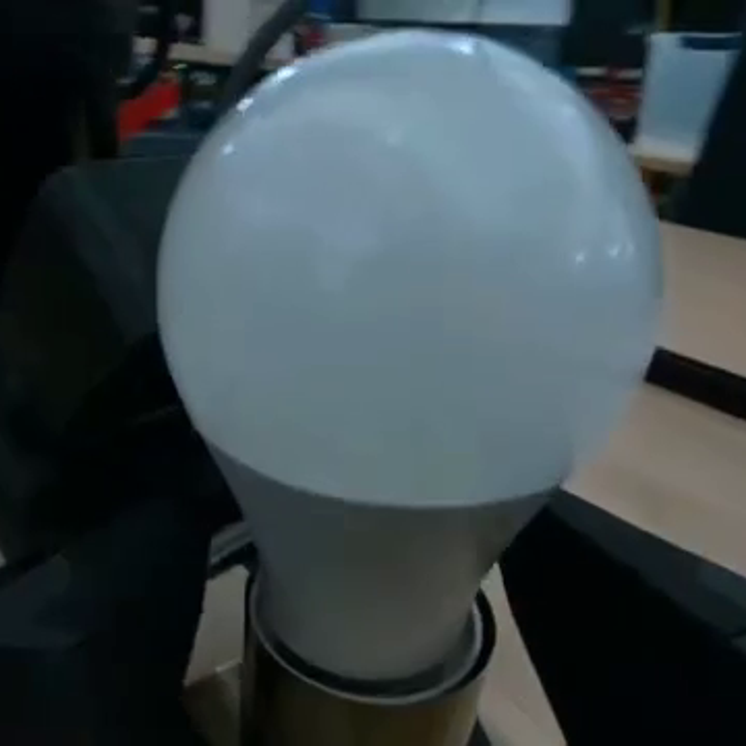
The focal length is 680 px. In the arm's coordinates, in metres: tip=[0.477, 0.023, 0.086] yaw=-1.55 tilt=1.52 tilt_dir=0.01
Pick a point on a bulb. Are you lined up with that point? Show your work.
Bulb: pixel (409, 266)
Spot straight below the gripper: below the picture
Error right in the picture ≈ -0.003 m
Error up in the picture ≈ -0.035 m (measured parallel to the ground, though from here the point appears above the landing spot)
Picture right, in the arm's axes = (cos(yaw), sin(yaw)) = (cos(-1.55), sin(-1.55)) = (0.021, -1.000)
Picture up, in the arm's axes = (-sin(yaw), cos(yaw)) = (1.000, 0.021)
Move = error right * picture right + error up * picture up = -0.003 * (0.021, -1.000) + (-0.035) * (1.000, 0.021) = (-0.035, 0.002) m
Target = tip + move = (0.477, 0.023) + (-0.035, 0.002) = (0.442, 0.025) m
Length of the move = sqrt((-0.035)^2 + 0.002^2) = 0.035 m
Lined up (within 0.02 m)? 0.035 >= 0.02, so no
